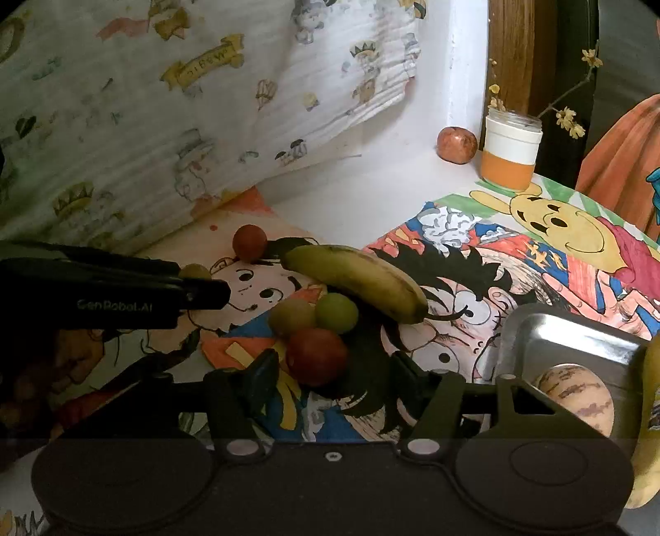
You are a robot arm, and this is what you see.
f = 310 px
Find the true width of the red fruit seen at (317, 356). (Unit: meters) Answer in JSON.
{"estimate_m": 0.031}
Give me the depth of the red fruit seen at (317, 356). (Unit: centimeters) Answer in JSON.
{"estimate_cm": 14.7}
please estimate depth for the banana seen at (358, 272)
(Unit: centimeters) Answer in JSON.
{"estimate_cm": 19.5}
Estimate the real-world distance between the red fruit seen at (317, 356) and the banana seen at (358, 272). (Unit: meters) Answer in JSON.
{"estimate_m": 0.068}
